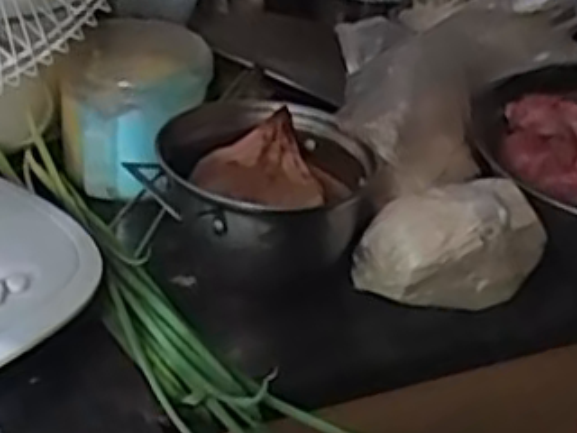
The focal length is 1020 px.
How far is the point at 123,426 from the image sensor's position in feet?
1.920

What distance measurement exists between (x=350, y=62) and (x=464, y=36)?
4.78 inches

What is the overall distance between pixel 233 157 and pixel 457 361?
22.2 cm

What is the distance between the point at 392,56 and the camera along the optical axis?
0.726m

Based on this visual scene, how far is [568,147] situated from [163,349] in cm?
39.3

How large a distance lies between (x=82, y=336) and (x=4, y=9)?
211 millimetres

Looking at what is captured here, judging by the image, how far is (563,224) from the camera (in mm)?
743

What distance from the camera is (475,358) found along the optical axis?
715 millimetres

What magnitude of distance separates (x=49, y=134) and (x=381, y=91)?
0.277 meters

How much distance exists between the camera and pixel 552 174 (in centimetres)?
80.9

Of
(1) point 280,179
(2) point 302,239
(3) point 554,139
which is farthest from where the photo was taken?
(3) point 554,139

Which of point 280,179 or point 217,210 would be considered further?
point 280,179

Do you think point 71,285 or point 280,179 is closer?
point 71,285

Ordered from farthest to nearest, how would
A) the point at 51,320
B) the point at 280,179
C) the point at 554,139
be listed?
the point at 554,139 → the point at 280,179 → the point at 51,320

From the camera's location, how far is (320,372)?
66.0 centimetres

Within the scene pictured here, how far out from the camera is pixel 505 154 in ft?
2.763

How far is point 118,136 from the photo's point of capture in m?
0.756

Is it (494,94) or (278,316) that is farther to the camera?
(494,94)

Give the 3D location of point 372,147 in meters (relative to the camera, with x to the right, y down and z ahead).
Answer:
(0.060, -0.049, 0.728)

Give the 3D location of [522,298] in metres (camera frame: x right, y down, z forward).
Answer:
(0.168, 0.059, 0.736)

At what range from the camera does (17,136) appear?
814 mm

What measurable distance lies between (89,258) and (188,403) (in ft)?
0.386

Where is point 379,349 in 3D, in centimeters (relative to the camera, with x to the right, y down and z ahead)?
(6.1, 8.9, 68.5)
